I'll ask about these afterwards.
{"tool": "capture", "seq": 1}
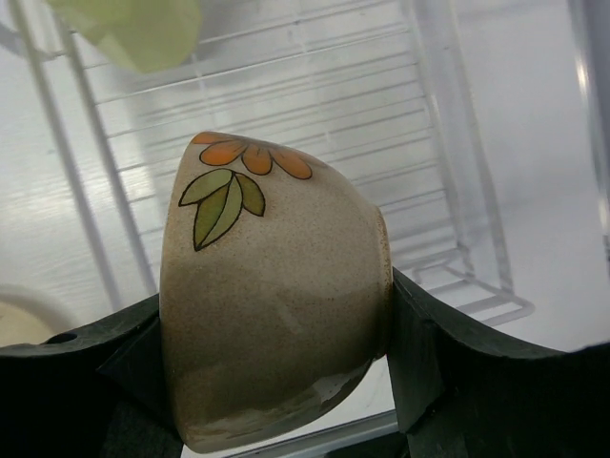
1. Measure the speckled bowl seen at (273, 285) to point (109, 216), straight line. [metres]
Approx. 0.289 m
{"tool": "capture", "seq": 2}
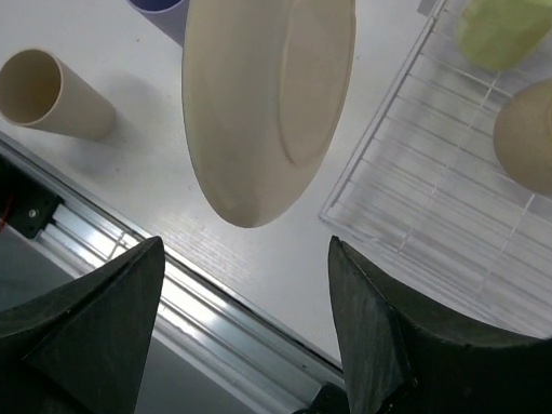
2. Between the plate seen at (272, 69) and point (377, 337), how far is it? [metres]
Approx. 0.085 m
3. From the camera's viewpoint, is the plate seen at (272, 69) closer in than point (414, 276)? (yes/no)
Yes
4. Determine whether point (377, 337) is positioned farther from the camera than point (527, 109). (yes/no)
No
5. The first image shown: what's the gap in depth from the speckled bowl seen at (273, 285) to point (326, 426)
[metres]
Approx. 0.270 m
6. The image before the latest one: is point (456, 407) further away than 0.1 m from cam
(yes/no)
No
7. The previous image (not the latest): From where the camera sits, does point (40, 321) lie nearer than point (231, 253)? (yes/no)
No
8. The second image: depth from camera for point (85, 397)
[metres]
Approx. 0.084 m
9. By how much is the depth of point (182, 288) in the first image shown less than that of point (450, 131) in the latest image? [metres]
0.393 m
